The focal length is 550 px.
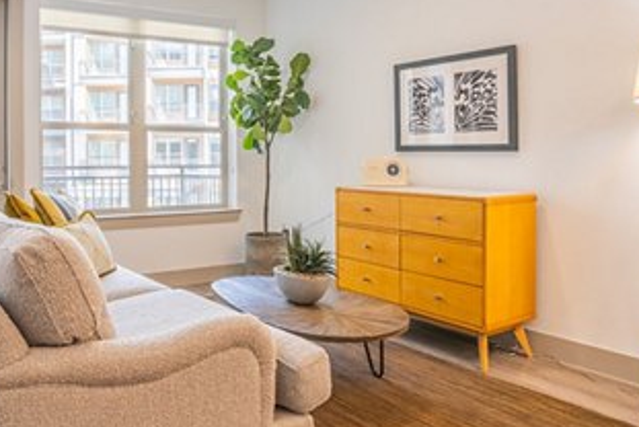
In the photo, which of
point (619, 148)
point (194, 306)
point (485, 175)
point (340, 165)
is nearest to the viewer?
point (194, 306)

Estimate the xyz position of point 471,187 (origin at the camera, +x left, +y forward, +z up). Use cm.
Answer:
(-90, 361, 17)

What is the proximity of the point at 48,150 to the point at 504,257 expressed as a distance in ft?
10.9

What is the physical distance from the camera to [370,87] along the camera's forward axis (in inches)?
165

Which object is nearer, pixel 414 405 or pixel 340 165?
pixel 414 405

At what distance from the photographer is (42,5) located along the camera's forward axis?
384 cm

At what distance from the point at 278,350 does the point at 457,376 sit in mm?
1539

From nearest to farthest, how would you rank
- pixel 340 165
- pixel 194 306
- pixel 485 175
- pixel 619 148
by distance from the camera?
pixel 194 306 < pixel 619 148 < pixel 485 175 < pixel 340 165

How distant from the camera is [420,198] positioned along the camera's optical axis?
3.26m

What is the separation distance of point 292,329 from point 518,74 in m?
2.00

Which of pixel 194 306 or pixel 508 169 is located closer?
pixel 194 306

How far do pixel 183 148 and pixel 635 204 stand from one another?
3354mm

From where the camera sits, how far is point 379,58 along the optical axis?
412 centimetres

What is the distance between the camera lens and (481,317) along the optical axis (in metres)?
3.06

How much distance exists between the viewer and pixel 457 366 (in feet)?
10.5

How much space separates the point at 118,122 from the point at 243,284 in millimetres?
2164

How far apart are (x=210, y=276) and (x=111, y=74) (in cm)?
197

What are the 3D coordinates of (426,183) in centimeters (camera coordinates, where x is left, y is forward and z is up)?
(-67, 384, 21)

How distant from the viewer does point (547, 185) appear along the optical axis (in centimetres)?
328

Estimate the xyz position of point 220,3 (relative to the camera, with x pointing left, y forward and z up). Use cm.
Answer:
(90, 482, 192)

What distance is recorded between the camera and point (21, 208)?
2603 mm

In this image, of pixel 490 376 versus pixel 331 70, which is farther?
pixel 331 70

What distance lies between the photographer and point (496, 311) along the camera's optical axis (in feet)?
10.2
